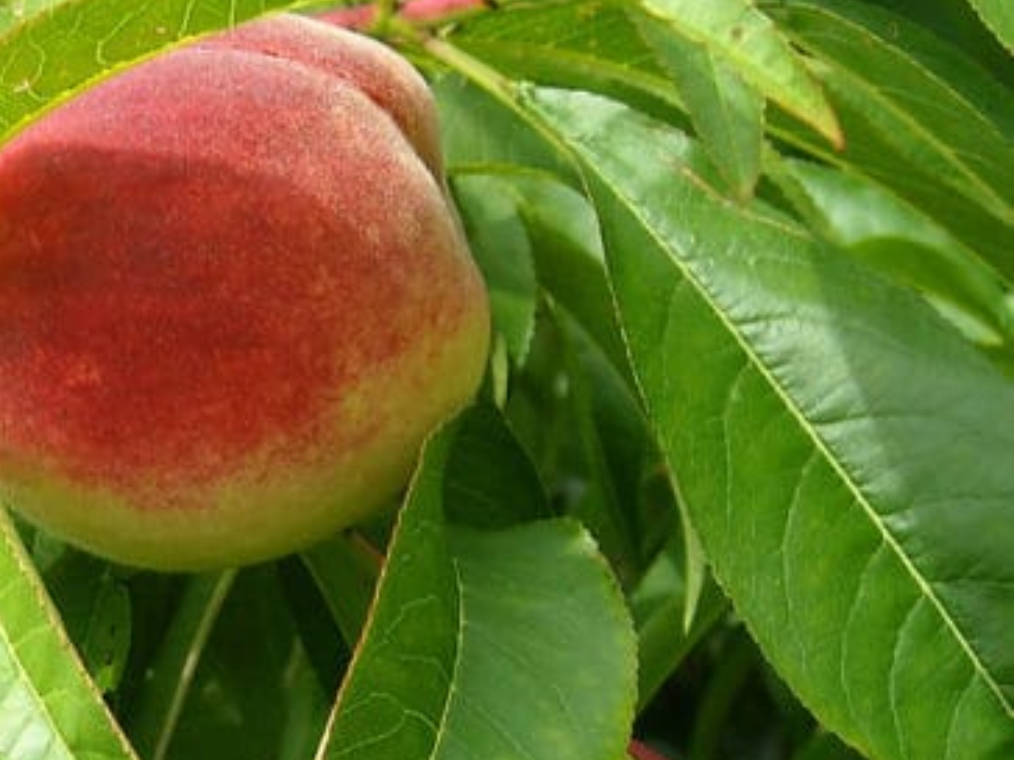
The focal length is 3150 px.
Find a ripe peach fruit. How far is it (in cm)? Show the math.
Position in the image: (213, 302)
Opposite edges: (1, 491), (430, 107)
Span in pixels = √((430 − 1)² + (491 − 107)²) = 576 px
True span ≈ 6.9 cm
Depth = focal length × true span / span in pixels = 3150 × 6.9 / 576 = 37.7 cm
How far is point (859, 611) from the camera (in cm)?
36.5
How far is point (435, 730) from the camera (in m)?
0.36
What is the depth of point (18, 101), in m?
0.35
